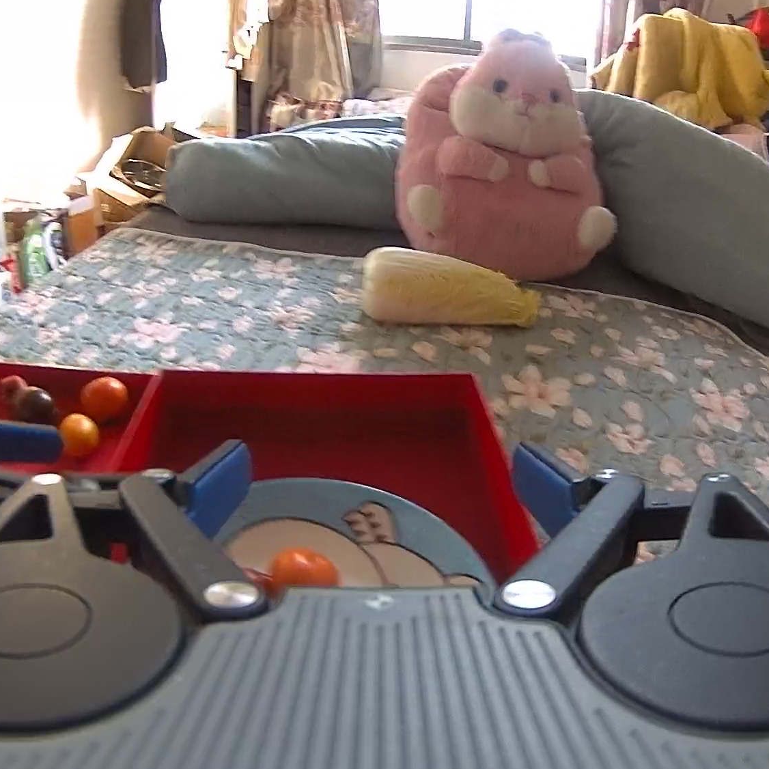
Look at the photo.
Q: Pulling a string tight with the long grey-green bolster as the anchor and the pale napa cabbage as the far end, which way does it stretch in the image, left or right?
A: left
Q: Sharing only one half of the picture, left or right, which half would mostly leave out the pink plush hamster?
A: left
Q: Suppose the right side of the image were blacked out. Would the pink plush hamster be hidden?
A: yes
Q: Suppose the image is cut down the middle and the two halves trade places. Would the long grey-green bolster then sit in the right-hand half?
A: no
